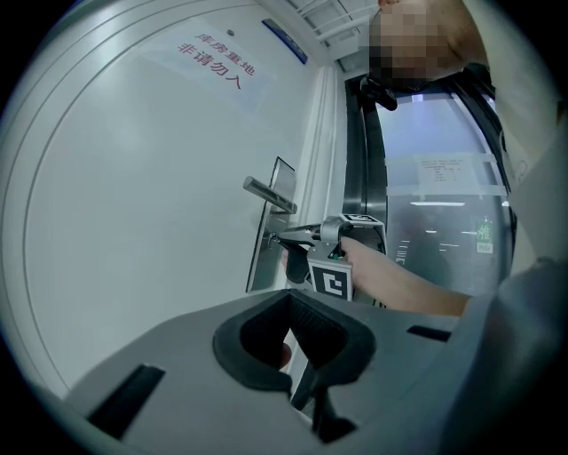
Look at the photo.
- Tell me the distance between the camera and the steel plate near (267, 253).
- roughly 306 millimeters
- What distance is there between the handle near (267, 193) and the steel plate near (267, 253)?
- roughly 145 millimeters
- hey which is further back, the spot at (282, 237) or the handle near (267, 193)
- the spot at (282, 237)
